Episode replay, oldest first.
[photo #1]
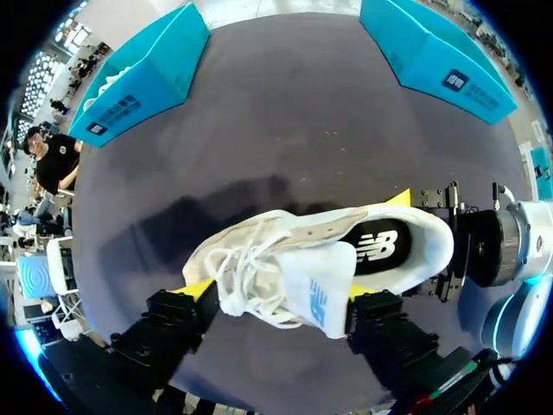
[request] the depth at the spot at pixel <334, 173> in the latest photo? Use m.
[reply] 0.225
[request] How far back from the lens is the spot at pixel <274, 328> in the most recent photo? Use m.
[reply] 0.219
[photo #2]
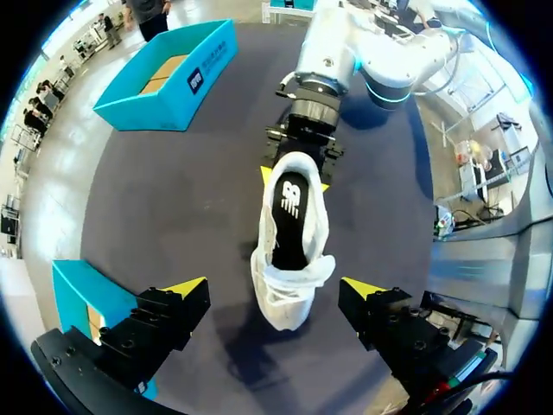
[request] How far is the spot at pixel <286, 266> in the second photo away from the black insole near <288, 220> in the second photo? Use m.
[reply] 0.077
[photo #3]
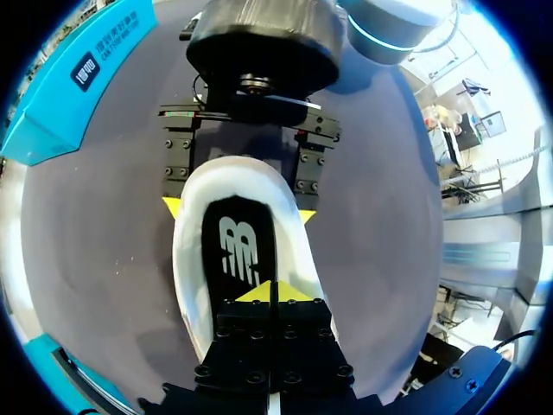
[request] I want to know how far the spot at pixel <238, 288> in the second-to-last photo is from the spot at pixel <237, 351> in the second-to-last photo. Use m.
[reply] 0.148
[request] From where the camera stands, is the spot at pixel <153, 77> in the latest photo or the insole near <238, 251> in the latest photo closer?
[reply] insole near <238, 251> in the latest photo
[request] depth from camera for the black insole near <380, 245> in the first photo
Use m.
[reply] 0.173
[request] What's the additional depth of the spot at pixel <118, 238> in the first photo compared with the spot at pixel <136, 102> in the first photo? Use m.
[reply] 0.051
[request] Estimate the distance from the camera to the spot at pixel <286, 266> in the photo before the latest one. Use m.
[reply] 0.295
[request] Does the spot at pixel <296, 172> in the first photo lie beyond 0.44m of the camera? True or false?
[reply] false
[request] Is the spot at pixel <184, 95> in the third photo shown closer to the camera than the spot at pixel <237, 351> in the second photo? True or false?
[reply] true
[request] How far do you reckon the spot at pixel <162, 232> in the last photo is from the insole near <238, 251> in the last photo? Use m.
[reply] 0.096
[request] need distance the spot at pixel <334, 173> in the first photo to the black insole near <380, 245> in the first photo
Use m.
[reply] 0.108
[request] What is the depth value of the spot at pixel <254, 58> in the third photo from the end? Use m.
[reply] 0.263
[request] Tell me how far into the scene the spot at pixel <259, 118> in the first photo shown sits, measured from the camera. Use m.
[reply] 0.248
